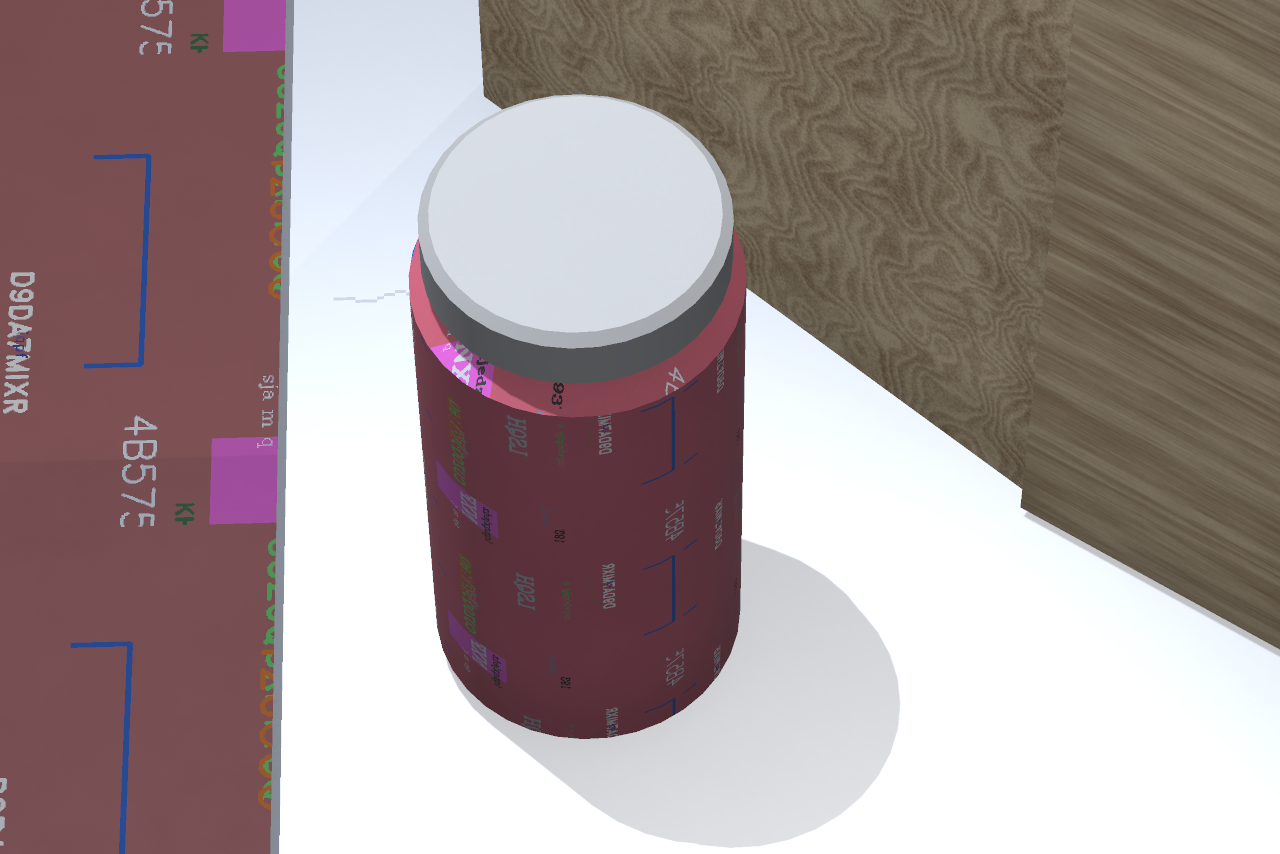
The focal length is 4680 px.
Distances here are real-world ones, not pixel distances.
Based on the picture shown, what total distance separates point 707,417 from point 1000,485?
0.132 meters

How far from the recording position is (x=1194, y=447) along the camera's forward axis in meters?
0.914

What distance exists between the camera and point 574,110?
85.4cm

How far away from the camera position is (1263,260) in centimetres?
85.5

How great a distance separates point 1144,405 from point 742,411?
0.275 feet

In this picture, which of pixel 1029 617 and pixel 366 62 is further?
pixel 366 62

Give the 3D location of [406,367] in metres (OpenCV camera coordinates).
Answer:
(-0.050, -0.013, 0.993)

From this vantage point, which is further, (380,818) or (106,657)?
(106,657)

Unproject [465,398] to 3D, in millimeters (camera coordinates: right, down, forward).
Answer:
(-32, -5, 849)

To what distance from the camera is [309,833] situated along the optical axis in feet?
3.052

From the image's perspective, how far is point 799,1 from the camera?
91.1cm

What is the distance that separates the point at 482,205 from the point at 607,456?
0.051m

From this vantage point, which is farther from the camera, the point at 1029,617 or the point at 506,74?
the point at 506,74

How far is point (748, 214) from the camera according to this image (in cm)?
98.2

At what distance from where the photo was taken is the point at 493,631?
2.992 feet

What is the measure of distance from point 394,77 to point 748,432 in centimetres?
12.3

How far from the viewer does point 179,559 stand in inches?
77.99
